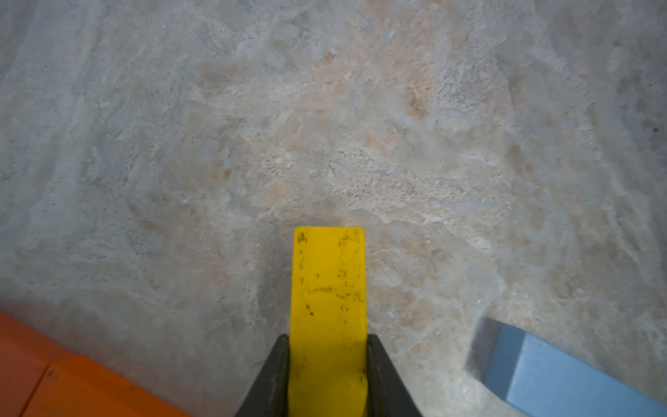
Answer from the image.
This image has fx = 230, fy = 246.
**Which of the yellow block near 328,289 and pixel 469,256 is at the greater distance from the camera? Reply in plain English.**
Pixel 469,256 is the farther one.

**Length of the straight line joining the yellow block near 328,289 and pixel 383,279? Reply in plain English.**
I get 0.040 m.

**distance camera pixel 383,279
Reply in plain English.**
Roughly 0.119 m from the viewpoint.

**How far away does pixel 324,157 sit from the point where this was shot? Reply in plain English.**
0.133 m.

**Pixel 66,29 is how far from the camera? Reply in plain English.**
It's roughly 0.157 m from the lens.

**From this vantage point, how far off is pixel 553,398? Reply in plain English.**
About 0.094 m.

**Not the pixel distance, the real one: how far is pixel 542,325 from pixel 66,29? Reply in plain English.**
roughly 0.329 m

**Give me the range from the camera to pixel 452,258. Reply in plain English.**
0.120 m from the camera.

